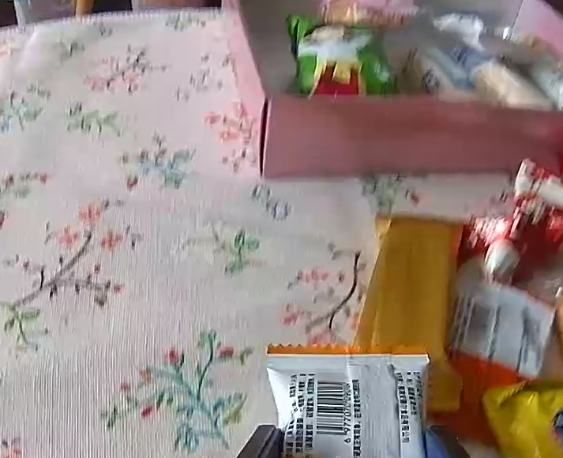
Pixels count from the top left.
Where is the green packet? In the pink box
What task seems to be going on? A gripper seems to be sorting or moving small packets, perhaps into or out of the box.
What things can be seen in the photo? A floral tablecloth, an open pink box with packets in it, and several loose packets in gold, red, yellow, and white with orange.
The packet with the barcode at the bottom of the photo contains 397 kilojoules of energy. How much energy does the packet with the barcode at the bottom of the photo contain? It contains 397 kilojoules.
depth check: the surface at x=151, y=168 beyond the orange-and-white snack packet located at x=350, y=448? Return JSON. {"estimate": true}
